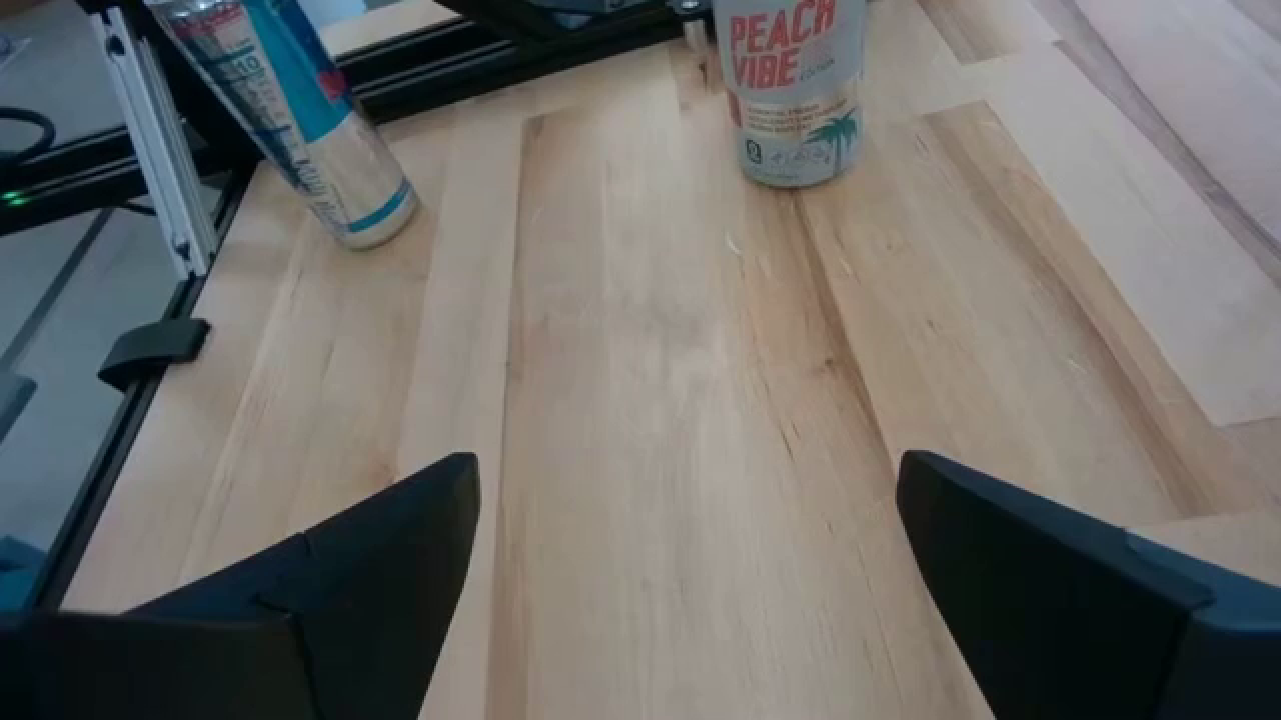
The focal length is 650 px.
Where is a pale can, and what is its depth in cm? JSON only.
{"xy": [789, 41], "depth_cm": 23.6}
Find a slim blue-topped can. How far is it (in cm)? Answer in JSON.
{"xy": [251, 47], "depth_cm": 26.6}
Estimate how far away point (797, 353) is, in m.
0.245
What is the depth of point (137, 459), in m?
0.305
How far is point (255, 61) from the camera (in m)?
0.270
